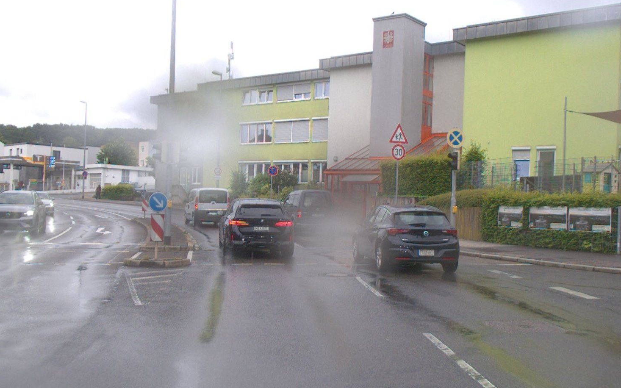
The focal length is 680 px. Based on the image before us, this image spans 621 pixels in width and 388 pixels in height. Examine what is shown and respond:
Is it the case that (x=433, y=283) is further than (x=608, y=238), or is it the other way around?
(x=608, y=238)

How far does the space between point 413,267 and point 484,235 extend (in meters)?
11.1

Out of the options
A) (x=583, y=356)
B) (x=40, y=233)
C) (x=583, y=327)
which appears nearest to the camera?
(x=583, y=356)

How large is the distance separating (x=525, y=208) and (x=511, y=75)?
18.6 metres

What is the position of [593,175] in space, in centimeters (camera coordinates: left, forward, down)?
(-1095, 2651, -68)

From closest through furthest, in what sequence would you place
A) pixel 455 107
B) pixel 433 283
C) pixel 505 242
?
pixel 433 283, pixel 505 242, pixel 455 107

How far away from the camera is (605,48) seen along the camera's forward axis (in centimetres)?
3596

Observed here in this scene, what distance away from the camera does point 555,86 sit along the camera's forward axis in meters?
37.1

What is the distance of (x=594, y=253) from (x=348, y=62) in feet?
105

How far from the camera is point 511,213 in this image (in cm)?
2314

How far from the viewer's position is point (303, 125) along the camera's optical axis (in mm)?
55222

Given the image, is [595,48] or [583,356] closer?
[583,356]

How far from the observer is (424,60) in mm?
43569

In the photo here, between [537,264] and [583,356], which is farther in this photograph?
[537,264]

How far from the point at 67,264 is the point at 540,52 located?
30690 mm

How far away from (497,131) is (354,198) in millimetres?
9118

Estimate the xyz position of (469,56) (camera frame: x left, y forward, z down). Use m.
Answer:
(-9.45, 40.65, -7.78)

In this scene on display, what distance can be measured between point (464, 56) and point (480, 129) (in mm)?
6079

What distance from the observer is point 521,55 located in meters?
38.7

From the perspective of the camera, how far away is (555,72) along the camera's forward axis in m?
37.5

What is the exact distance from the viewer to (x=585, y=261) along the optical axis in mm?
16826

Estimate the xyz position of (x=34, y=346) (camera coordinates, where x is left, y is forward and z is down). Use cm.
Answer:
(290, 717, 153)

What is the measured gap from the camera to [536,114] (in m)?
38.1
